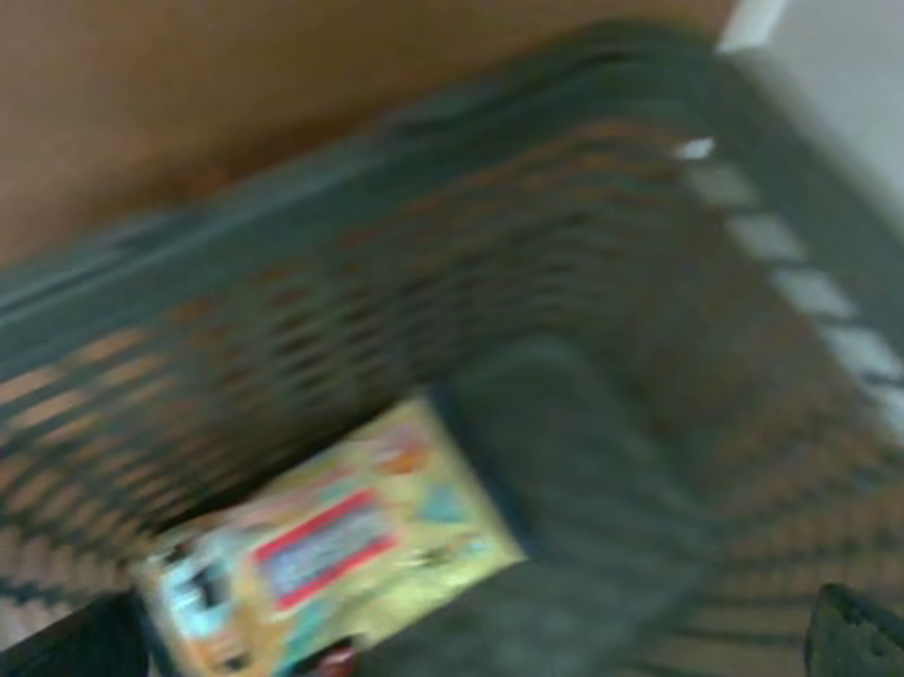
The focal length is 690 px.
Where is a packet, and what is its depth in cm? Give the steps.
Pixel: (374, 531)
Endpoints: (173, 652), (471, 467)
Size in pixels = sqrt((471 - 173)^2 + (652 - 467)^2) = 351 px
Actual size: about 21.7 cm
Depth = focal length * actual size / size in pixels = 690 * 21.7 / 351 = 42.7 cm
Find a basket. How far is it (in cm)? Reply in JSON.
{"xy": [580, 245], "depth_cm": 42.0}
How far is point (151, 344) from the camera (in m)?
0.299
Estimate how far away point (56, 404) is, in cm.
29.5
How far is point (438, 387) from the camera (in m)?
0.511
